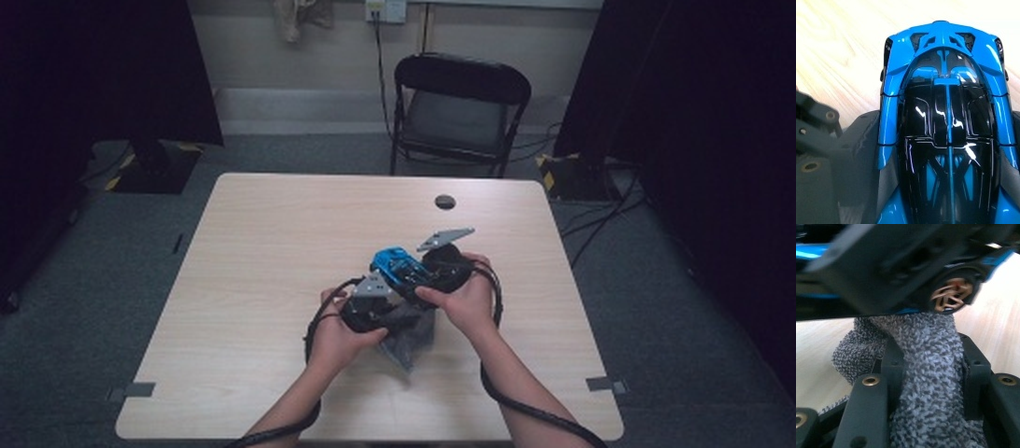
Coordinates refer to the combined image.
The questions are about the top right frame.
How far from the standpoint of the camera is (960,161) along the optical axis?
0.237 feet

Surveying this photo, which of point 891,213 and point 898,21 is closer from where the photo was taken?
point 891,213

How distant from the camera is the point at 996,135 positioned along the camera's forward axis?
7.7 cm

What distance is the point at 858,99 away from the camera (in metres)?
0.225

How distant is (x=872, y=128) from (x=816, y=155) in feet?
0.179

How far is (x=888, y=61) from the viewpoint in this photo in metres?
0.093

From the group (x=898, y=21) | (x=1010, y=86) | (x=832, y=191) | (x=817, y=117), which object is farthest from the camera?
(x=898, y=21)

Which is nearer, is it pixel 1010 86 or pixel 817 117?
pixel 817 117

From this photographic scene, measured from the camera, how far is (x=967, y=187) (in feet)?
0.230

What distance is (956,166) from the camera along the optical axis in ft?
0.235

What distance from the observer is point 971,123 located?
0.250 ft

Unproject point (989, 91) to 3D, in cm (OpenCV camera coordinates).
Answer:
(3.5, -0.9, 8.3)

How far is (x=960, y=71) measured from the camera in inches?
3.34

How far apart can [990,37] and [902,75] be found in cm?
4.7

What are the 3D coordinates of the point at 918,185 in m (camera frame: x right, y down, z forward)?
(0.004, 0.026, 0.072)

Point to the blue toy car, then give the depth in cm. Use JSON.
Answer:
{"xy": [945, 116], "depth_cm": 7.6}

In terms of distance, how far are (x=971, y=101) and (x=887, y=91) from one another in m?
0.035
